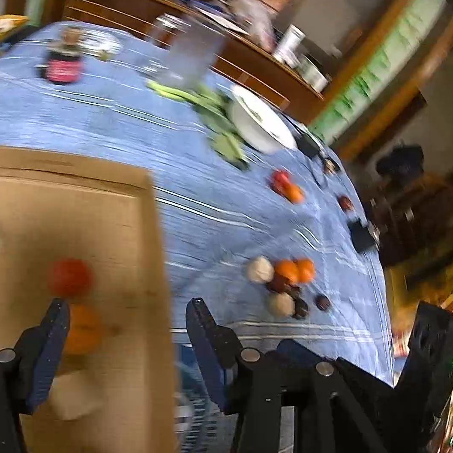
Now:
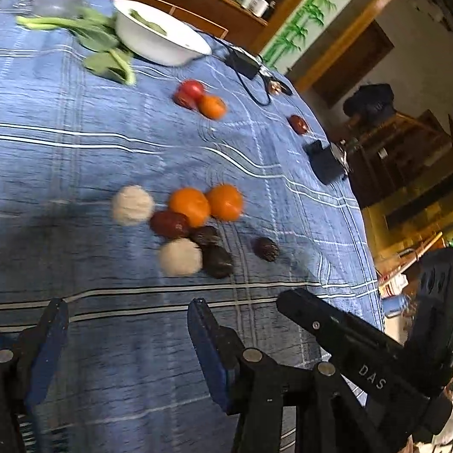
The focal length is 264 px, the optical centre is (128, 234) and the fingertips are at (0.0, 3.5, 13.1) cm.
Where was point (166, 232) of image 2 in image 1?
[276, 288]
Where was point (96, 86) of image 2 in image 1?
[226, 171]
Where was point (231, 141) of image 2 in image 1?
[305, 222]
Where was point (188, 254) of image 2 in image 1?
[286, 303]
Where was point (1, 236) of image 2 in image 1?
[189, 283]
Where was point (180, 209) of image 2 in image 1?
[284, 274]
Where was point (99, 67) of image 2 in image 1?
[227, 153]
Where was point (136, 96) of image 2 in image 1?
[251, 182]
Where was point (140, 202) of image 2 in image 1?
[267, 268]
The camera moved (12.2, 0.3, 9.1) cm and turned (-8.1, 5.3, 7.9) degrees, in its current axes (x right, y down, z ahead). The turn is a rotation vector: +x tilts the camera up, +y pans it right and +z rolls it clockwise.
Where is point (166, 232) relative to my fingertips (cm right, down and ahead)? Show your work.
In image 1: (276, 288)
Lens distortion: too large to triangulate
Depth by eye ≈ 19.0 cm
Right of the camera = (x - centre x) * depth / focal length = (166 - 128) * 19.0 / 264 = 2.7 cm
Down from the camera = (y - centre y) * depth / focal length = (232 - 234) * 19.0 / 264 = -0.1 cm
From the fingertips = (right, down, depth) - fingertips = (2.7, -0.1, 19.0) - (0.0, 3.5, 13.1) = (2.7, -3.6, 5.9) cm
Between the fingers? no
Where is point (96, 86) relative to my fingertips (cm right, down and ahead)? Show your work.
In image 1: (226, 171)
Lens distortion: too large to triangulate
Depth by eye ≈ 23.7 cm
Right of the camera ≈ -3.2 cm
Down from the camera ≈ -15.1 cm
From the fingertips = (right, down, depth) - fingertips = (-3.2, -15.1, 23.7) - (0.0, 3.5, 13.1) = (-3.2, -18.6, 10.6) cm
Between the fingers? no
